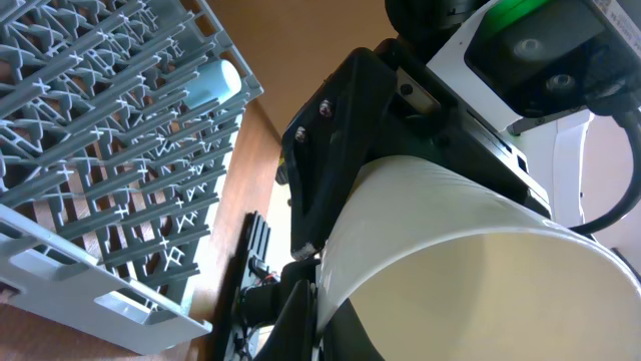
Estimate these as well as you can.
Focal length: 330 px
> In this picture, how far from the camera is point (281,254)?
29 in.
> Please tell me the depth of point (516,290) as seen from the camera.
5 in.
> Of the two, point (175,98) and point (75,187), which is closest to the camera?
Point (75,187).
